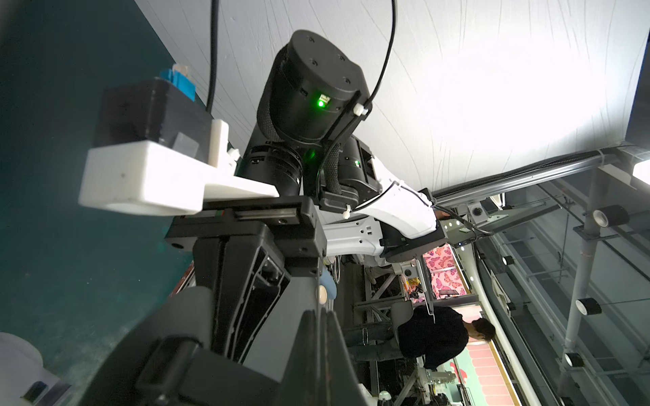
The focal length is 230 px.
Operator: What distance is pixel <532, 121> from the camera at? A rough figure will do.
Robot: 22 inches
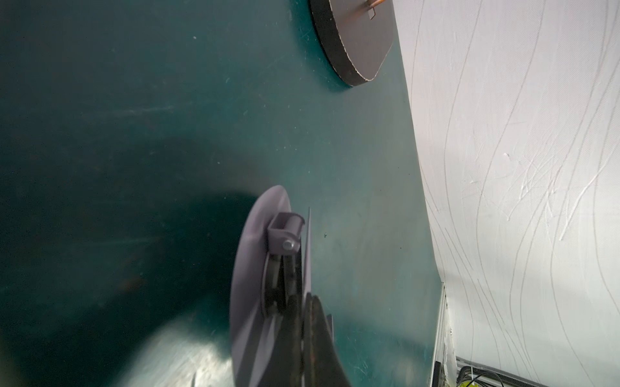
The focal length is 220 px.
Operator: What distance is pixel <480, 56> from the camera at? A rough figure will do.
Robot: 16 inches
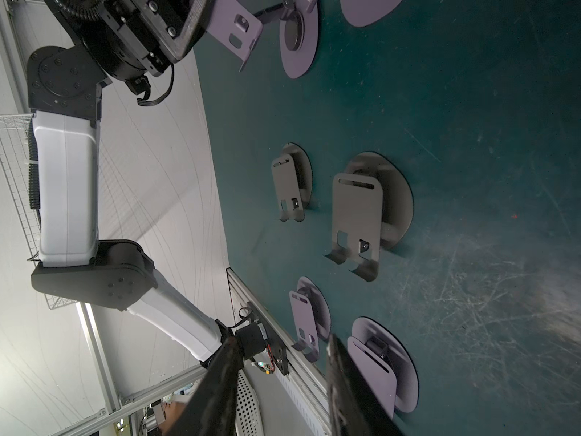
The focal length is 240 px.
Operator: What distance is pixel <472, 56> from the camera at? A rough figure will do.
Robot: 6 inches
